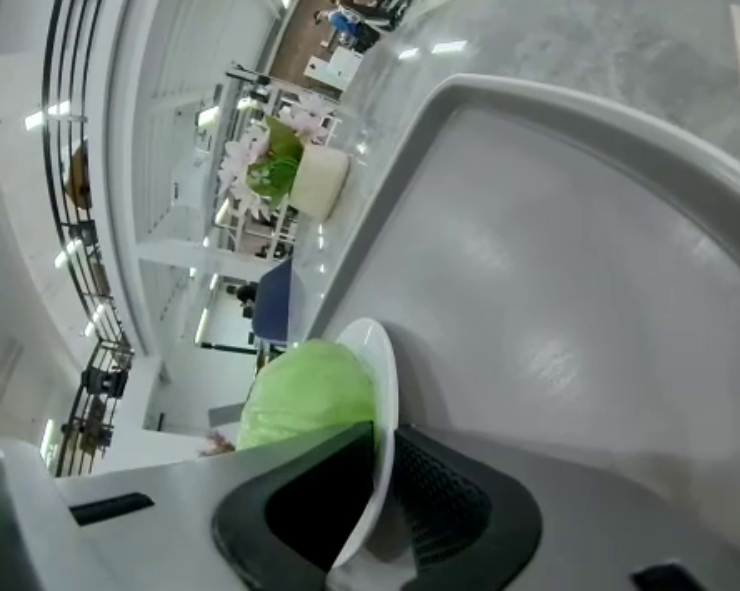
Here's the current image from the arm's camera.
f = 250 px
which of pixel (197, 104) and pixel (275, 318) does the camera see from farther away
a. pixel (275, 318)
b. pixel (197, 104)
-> b
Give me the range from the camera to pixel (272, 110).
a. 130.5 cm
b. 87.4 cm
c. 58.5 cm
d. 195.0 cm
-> d
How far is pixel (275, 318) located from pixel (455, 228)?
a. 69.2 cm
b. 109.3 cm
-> a
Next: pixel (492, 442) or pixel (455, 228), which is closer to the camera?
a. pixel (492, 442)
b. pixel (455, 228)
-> a
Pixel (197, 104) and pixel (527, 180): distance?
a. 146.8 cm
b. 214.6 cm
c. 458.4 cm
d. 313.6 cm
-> c
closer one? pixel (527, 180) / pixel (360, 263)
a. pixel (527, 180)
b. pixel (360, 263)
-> a
